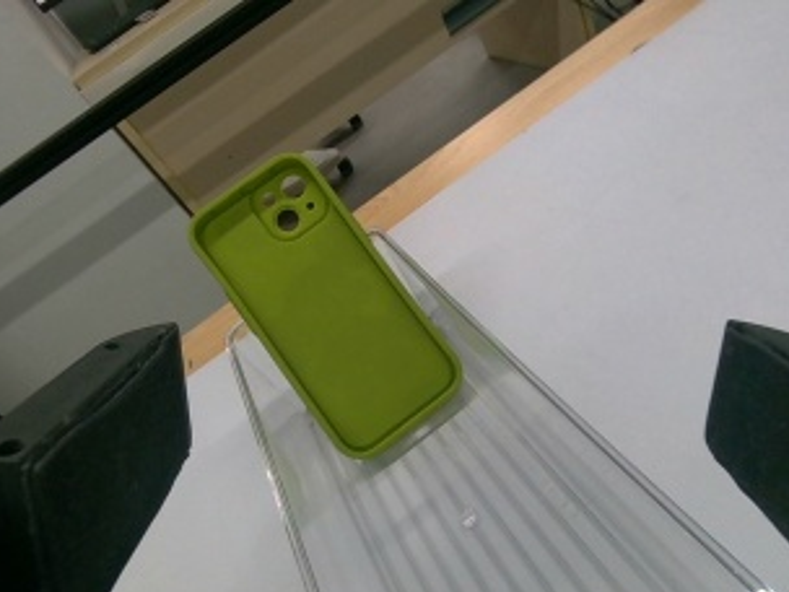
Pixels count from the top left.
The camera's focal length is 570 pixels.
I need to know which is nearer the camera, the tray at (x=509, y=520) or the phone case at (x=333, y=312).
the tray
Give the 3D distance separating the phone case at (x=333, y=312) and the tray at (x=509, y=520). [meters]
0.131 meters
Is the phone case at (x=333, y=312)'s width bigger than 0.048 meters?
yes
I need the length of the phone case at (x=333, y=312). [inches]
6.1 inches
